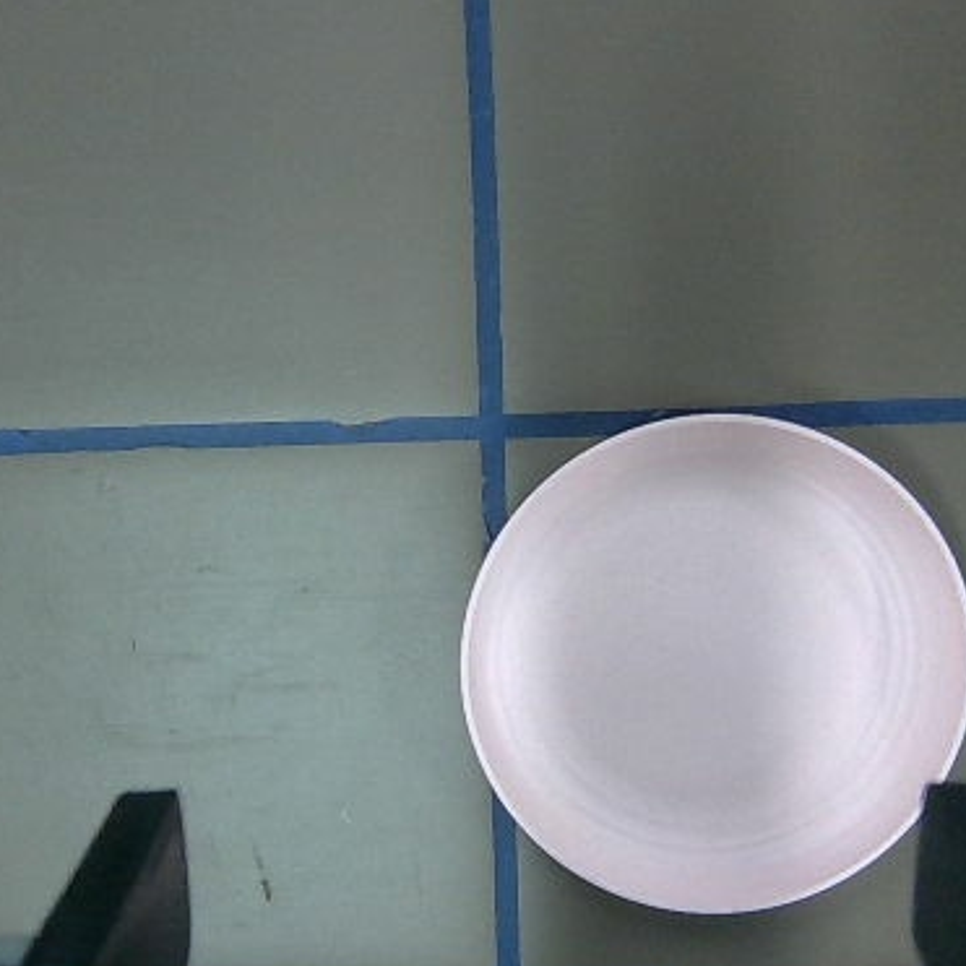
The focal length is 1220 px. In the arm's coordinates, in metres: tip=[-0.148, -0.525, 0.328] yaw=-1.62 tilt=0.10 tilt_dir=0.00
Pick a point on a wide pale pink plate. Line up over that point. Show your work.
Wide pale pink plate: pixel (719, 662)
Spot straight below the gripper: (514, 539)
Gap right in the image ≈ 0.084 m
Gap up in the image ≈ -0.055 m
Image right, in the arm's axes = (cos(yaw), sin(yaw)) = (cos(-1.62), sin(-1.62)) = (-0.049, -0.999)
Image up, in the arm's axes = (-sin(yaw), cos(yaw)) = (0.999, -0.049)
Move = gap right × image right + gap up × image up = 0.084 × (-0.049, -0.999) + (-0.055) × (0.999, -0.049) = (-0.059, -0.081) m
New position = tip + move = (-0.148, -0.525) + (-0.059, -0.081) = (-0.207, -0.606) m
Distance to move = √((-0.059)² + (-0.081)²) = 0.100 m
Lined up already (within 0.02 m)? 0.100 ≥ 0.02, so no
